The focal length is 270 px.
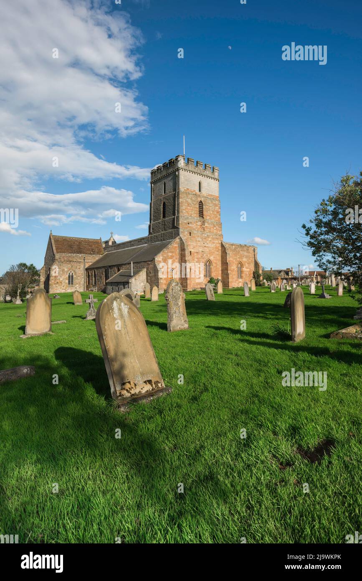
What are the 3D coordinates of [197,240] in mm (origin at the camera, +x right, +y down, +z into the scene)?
(2148, -6582, 35906)

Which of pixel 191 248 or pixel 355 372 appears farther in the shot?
pixel 191 248

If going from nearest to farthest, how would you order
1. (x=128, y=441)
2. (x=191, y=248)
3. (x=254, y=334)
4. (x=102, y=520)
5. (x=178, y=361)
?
(x=102, y=520) < (x=128, y=441) < (x=178, y=361) < (x=254, y=334) < (x=191, y=248)

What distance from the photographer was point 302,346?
601 cm

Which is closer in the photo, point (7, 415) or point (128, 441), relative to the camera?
point (128, 441)

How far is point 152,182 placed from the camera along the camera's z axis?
4109cm

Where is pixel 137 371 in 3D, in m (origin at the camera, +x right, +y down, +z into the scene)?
(-0.60, 1.14, 3.82)

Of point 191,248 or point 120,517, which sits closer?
point 120,517

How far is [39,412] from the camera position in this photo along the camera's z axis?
11.0 ft

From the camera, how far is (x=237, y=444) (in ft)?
8.46

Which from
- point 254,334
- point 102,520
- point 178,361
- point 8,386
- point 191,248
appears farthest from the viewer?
point 191,248

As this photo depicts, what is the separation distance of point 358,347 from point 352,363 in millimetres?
1227

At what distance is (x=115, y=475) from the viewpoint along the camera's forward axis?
2.21 m

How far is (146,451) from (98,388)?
6.01 ft

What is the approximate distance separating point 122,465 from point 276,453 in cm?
136

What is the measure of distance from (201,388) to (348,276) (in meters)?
7.71

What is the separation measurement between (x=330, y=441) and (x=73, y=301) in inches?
975

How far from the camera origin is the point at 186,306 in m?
15.8

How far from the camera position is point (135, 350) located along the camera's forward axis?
12.7 ft

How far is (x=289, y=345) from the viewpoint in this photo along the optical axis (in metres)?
6.14

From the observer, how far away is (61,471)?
7.47 feet

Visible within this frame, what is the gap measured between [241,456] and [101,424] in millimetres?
1565

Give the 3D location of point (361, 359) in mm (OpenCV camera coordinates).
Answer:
(3282, 1247, 4941)
